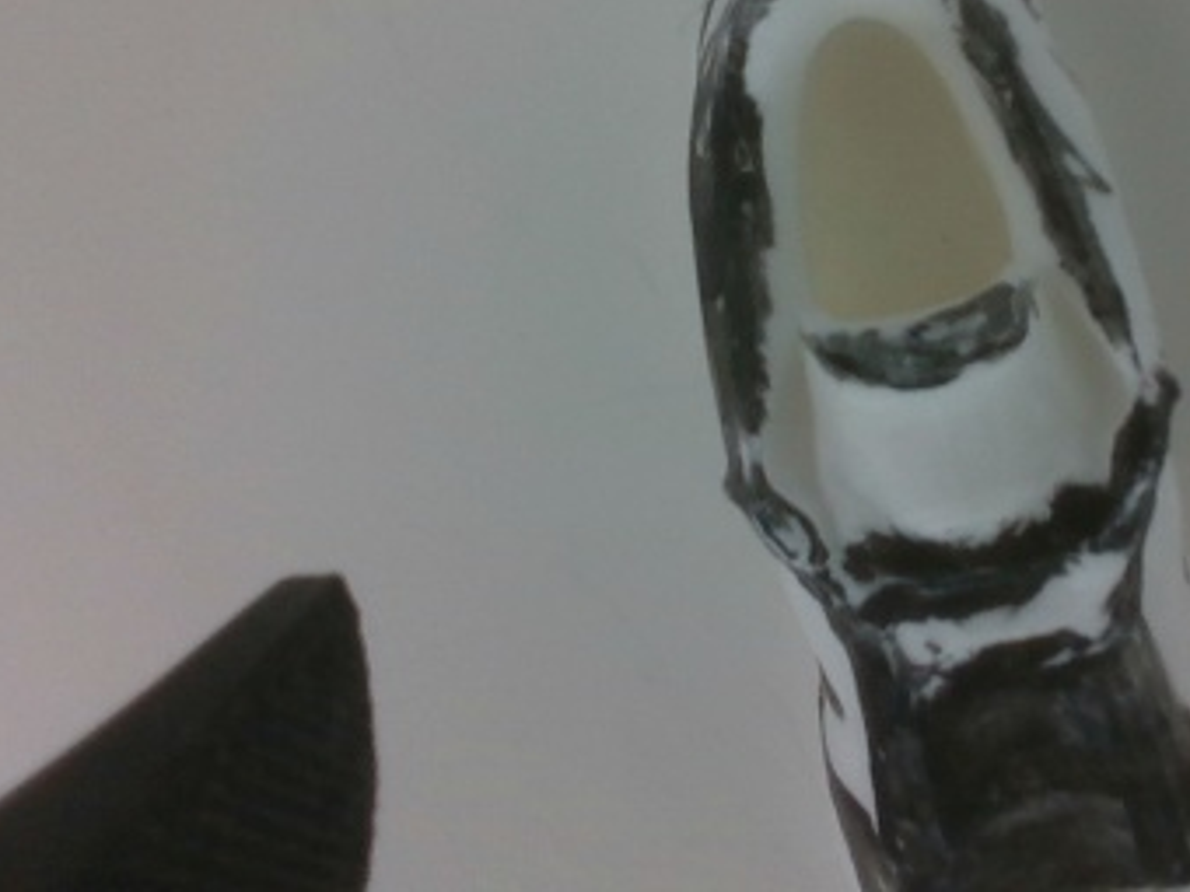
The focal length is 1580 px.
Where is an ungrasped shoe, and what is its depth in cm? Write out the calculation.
Position in the image: (950, 365)
Opposite edges: (727, 468), (1162, 364)
Size in pixels = sqrt((1162 - 727)**2 + (468 - 364)**2) = 447 px
Actual size ~ 4.5 cm
Depth = focal length * actual size / size in pixels = 1580 * 4.5 / 447 = 15.9 cm
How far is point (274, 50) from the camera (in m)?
0.218
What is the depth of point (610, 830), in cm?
22.2
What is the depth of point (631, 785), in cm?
22.1
